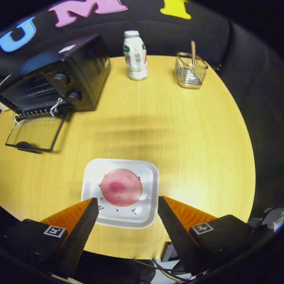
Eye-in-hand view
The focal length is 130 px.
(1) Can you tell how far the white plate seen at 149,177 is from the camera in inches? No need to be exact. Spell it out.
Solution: Ten inches
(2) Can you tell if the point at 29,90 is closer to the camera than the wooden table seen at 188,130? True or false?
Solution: False
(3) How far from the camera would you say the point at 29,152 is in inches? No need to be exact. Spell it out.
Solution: Eleven inches
